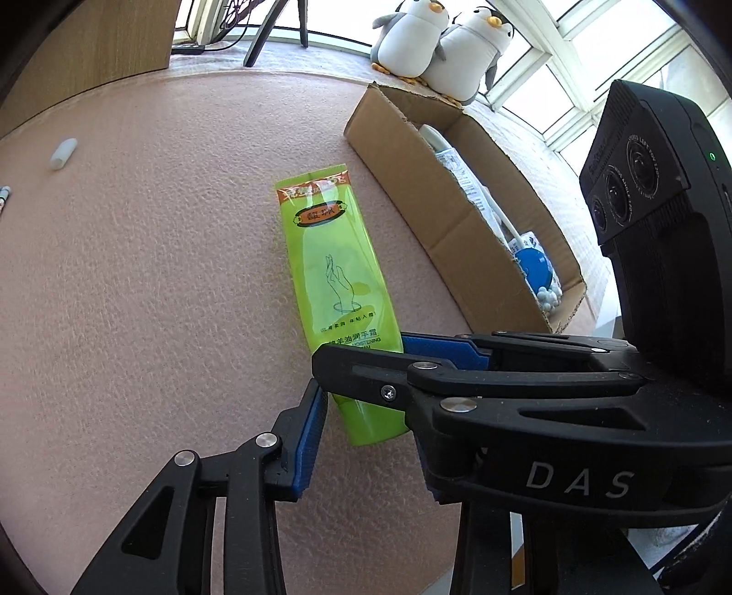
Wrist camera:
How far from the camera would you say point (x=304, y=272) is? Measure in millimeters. Roughly 134 millimeters
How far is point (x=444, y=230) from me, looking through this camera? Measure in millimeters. Roughly 202 millimeters
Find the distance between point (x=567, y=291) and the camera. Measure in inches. Roughly 10.4 inches
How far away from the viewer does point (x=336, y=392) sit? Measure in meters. Roughly 0.098 meters
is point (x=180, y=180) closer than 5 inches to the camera No
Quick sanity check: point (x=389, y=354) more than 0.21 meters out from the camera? No
